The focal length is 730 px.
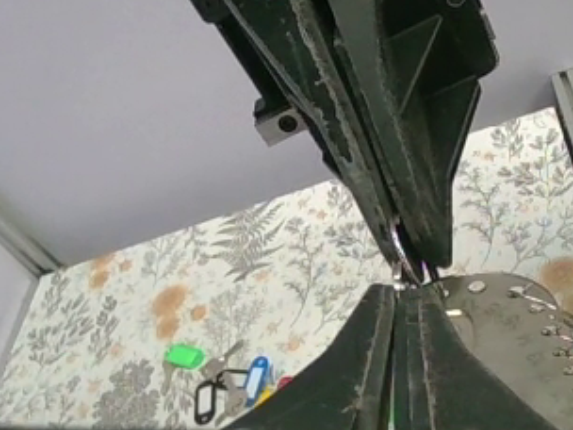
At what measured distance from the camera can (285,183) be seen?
0.971 meters

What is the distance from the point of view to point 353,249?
0.785 m

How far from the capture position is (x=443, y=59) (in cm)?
20.6

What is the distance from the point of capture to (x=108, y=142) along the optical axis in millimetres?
947

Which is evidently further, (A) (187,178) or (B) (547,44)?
(A) (187,178)

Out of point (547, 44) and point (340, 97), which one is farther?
point (547, 44)

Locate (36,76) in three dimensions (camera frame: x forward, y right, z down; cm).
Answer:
(88.9, -28.0, -15.8)

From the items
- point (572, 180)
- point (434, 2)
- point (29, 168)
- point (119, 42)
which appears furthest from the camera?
point (29, 168)

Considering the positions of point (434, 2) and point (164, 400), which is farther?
point (164, 400)

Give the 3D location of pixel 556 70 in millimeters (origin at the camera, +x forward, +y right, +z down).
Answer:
(822, 316, -170)

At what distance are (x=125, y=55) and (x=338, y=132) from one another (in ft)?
2.426

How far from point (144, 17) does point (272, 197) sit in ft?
0.929

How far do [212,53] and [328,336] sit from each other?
1.147 ft

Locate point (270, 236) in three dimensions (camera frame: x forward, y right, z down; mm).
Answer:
(868, -16, 25)

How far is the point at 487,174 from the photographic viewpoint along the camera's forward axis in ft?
2.503

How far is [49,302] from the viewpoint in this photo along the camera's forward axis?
0.994 m

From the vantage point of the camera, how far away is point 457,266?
2.289 feet

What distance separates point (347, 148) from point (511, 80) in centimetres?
73.3

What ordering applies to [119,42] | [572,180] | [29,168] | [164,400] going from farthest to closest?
1. [29,168]
2. [119,42]
3. [164,400]
4. [572,180]

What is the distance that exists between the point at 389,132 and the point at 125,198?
88.1 centimetres

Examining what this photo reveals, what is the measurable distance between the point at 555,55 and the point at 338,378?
80.2 centimetres

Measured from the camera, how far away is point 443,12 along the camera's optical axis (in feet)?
0.664

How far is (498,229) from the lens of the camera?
0.704 metres
